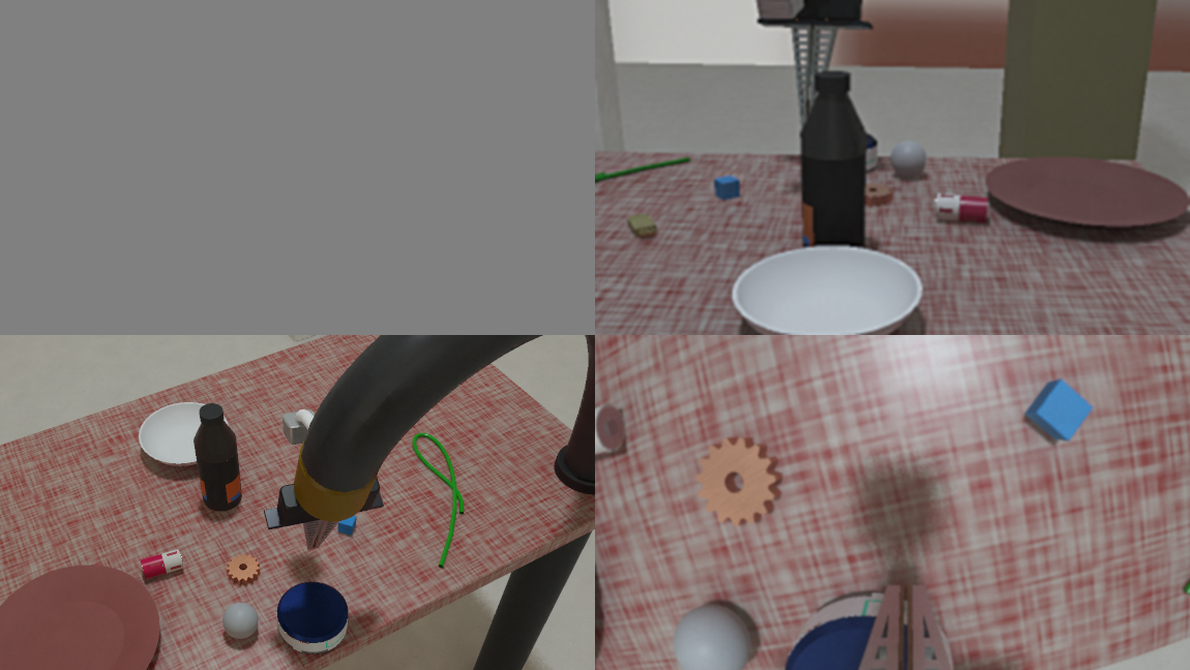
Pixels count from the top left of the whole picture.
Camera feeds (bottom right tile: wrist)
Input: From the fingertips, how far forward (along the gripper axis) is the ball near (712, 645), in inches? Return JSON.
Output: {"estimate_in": 0.5}
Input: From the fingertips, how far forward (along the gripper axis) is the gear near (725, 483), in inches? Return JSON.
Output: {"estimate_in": 2.4}
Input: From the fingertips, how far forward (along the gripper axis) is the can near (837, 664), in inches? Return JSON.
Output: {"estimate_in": 0.5}
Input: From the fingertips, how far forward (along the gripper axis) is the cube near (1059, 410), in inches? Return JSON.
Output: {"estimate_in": 2.3}
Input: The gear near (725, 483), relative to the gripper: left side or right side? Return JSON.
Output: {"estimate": "left"}
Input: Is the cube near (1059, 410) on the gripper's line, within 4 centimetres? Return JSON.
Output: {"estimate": false}
